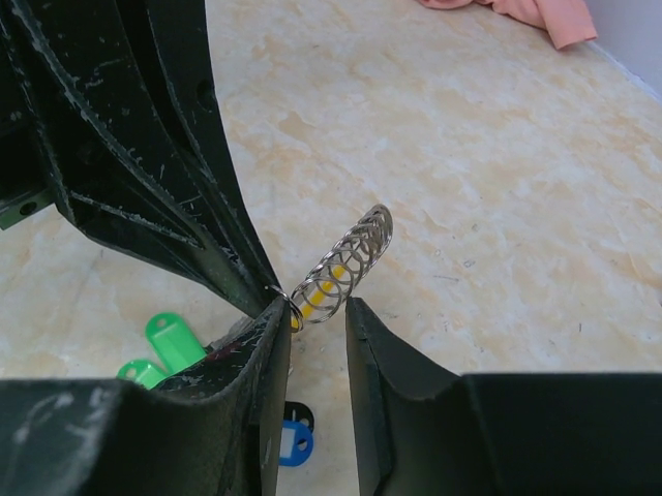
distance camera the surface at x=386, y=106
398 mm
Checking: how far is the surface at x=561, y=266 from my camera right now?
323 mm
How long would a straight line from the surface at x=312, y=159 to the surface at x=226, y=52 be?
165 mm
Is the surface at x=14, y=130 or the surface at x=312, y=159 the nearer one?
the surface at x=14, y=130
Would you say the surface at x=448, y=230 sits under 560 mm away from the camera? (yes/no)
yes
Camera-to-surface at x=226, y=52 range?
404 mm
